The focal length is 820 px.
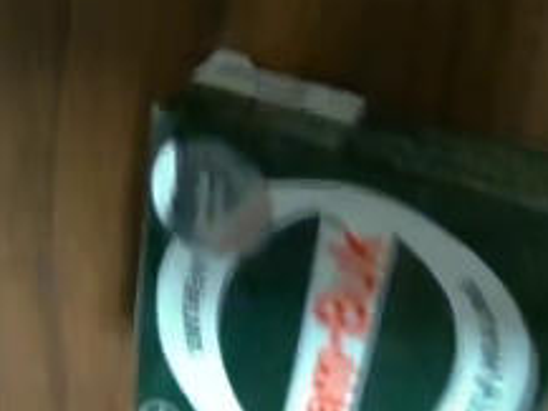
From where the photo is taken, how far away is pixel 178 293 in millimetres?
121

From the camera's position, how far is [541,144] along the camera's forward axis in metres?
0.119

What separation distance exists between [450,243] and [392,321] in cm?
1.5

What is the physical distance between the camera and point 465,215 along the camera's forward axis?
10.3 cm

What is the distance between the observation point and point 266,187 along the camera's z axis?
10.9 cm

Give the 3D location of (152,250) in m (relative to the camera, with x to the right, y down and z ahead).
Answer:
(-0.017, 0.007, 0.120)

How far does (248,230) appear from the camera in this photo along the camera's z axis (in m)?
0.112

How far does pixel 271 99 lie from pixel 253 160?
0.013 meters

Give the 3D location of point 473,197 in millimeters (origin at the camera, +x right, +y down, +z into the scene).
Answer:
(25, -1, 102)

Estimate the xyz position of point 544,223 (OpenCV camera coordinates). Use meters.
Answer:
(0.034, 0.002, 0.101)

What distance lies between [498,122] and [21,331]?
10.7cm

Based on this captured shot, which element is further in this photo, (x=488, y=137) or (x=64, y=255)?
(x=64, y=255)

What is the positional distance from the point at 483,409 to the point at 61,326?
91 mm

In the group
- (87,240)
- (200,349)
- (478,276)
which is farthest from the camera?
(87,240)

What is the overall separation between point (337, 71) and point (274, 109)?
17mm

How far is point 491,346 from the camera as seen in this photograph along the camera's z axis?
108 millimetres

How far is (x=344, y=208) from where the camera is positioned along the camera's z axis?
0.351 ft

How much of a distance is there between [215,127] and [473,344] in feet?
0.148

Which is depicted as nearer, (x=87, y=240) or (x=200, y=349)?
(x=200, y=349)

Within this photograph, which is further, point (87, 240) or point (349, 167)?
point (87, 240)

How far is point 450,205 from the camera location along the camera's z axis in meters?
0.103

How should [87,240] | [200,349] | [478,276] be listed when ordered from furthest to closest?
[87,240] > [200,349] > [478,276]

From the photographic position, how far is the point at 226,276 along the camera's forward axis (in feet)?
0.383
